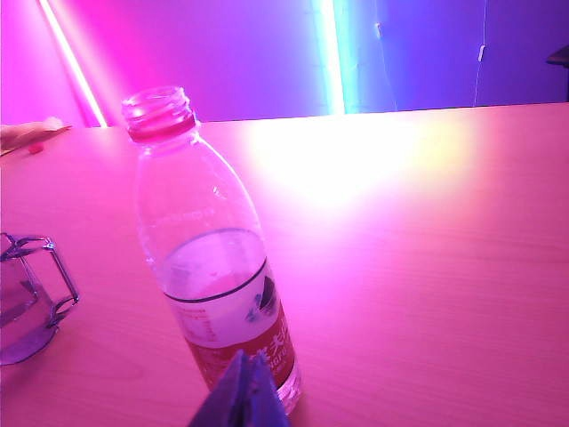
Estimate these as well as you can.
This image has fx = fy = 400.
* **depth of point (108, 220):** 60.3 centimeters
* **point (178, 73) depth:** 227.0 centimeters
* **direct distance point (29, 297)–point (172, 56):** 211.2 centimeters
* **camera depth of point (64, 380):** 35.7 centimeters
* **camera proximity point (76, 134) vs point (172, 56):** point (76, 134)
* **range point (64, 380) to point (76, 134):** 83.6 centimeters
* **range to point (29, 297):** 37.0 centimeters
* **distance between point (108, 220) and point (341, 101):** 168.4 centimeters
